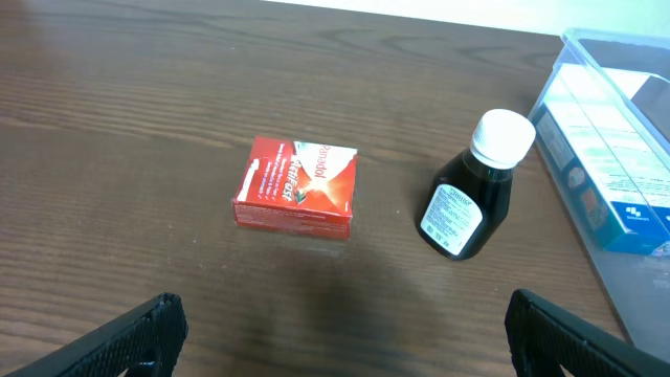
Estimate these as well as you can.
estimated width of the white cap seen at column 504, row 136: 3.0 centimetres
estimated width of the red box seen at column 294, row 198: 8.0 centimetres
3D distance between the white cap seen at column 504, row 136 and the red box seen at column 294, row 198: 13.9 centimetres
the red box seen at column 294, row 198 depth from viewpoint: 24.2 centimetres
